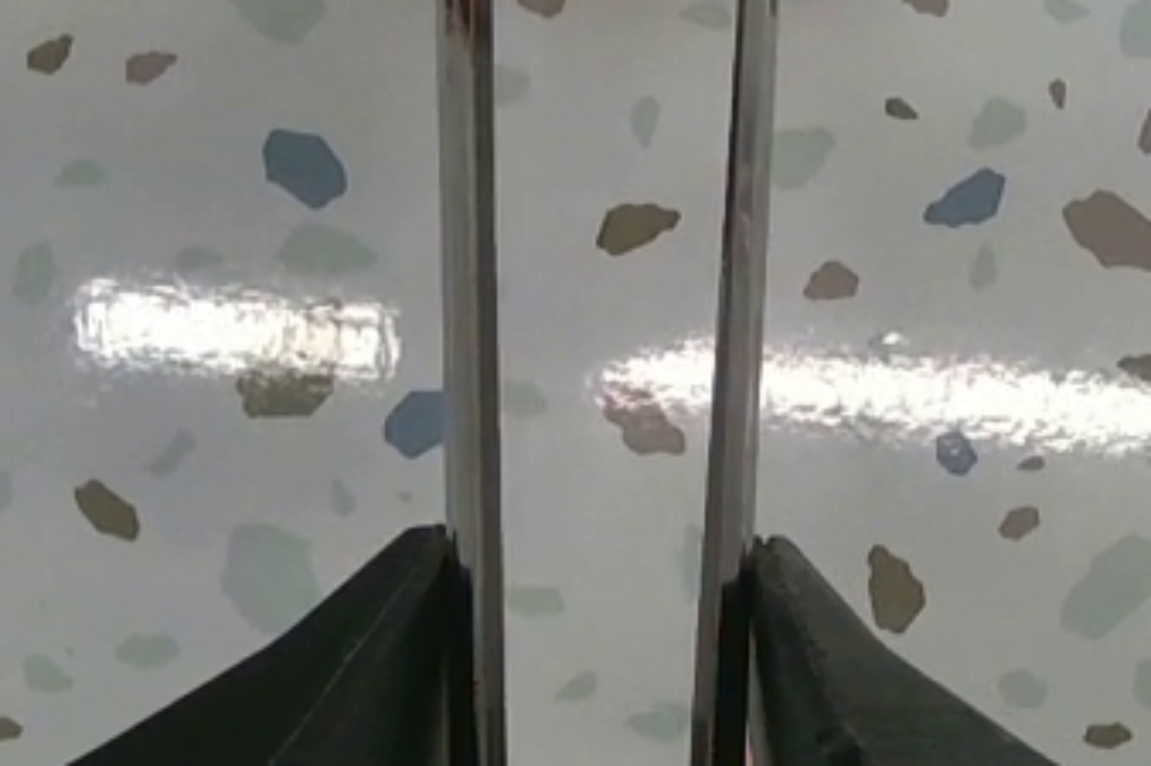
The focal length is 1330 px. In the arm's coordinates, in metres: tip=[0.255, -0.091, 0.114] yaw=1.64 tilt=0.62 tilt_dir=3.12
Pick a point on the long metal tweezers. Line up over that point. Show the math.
Long metal tweezers: at (471, 359)
Spot straight below the gripper: (583, 348)
Gap right in the picture: about -0.021 m
Gap up in the picture: about -0.003 m
Picture right, in the arm's axes = (cos(yaw), sin(yaw)) = (cos(1.64), sin(1.64)) = (-0.069, 0.998)
Picture up, in the arm's axes = (-sin(yaw), cos(yaw)) = (-0.998, -0.069)
Move = gap right * picture right + gap up * picture up = -0.021 * (-0.069, 0.998) + (-0.003) * (-0.998, -0.069) = (0.004, -0.021) m
Goal = tip + move = (0.255, -0.091) + (0.004, -0.021) = (0.259, -0.112) m
Distance to move = sqrt(0.004^2 + (-0.021)^2) = 0.021 m
Lined up already (within 0.02 m)? 0.021 >= 0.02, so no
